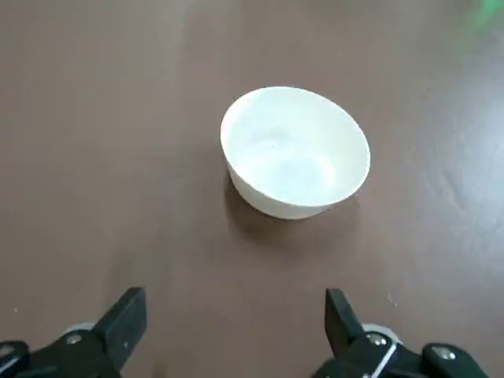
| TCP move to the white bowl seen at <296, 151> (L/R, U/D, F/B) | right: 0.047 metres; up: 0.073 metres; forward: 0.147 metres |
